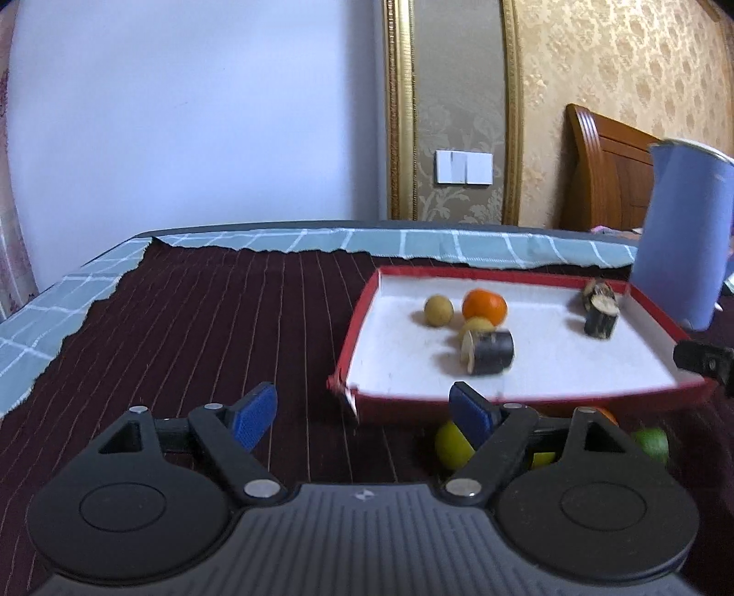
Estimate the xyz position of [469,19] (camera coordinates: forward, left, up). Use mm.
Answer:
(666, -291, 789)

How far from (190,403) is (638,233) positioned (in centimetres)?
136.3

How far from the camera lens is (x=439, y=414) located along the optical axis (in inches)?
7.71

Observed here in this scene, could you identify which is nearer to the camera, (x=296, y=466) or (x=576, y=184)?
(x=296, y=466)

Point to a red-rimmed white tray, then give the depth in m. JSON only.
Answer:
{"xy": [358, 321], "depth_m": 0.278}

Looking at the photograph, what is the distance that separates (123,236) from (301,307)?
2.823 feet

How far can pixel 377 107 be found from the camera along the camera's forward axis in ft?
2.686

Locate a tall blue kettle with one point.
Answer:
[684, 234]

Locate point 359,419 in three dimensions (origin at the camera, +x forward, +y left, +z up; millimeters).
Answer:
(208, 2, -72)

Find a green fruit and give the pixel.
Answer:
(651, 444)

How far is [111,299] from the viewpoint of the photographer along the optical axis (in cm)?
39.0

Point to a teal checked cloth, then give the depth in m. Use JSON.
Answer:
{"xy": [412, 243], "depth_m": 0.549}

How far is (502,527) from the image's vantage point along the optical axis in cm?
4.7

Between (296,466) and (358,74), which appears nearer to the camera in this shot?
(296,466)

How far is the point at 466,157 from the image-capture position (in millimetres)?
844

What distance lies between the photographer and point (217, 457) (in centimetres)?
7.1

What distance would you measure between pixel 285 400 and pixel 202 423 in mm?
159

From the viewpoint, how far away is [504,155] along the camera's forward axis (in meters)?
0.864

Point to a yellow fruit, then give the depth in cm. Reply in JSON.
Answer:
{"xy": [451, 446], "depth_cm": 17.3}

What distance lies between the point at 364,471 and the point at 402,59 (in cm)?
87.0

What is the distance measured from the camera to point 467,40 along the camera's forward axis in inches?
27.49

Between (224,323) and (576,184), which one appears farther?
(576,184)
